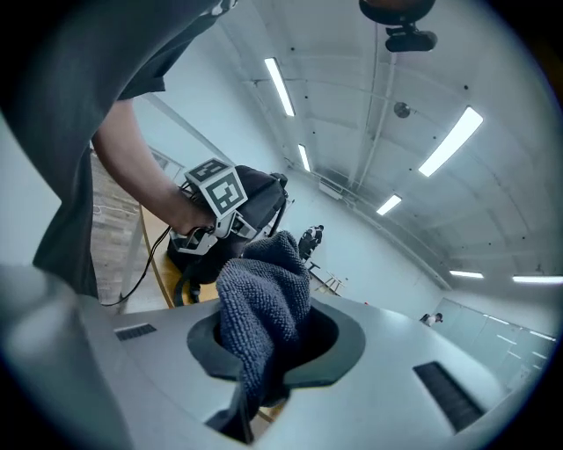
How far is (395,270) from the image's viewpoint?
11.394 feet

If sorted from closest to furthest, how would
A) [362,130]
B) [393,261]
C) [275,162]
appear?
[362,130] → [393,261] → [275,162]

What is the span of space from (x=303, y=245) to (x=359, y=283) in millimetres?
2867

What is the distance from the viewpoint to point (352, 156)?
3.034 m

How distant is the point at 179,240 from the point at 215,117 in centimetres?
363.3

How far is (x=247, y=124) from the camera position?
10.307ft

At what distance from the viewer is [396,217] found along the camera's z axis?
3.591 m

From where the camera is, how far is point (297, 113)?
2.777m

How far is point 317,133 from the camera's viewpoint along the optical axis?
307.6 cm

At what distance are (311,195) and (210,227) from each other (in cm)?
519.6

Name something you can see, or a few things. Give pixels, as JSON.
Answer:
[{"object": "cloth", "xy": [263, 298]}]

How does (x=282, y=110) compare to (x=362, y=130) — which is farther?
(x=282, y=110)

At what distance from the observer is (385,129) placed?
5.990 feet

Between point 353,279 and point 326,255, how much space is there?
3.937 ft

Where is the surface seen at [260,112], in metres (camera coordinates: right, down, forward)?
(-0.513, -3.136, 3.128)

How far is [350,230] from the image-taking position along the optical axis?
4285mm

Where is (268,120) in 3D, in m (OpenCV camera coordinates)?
(-0.303, -3.054, 3.389)

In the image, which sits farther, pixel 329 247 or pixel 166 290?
pixel 329 247
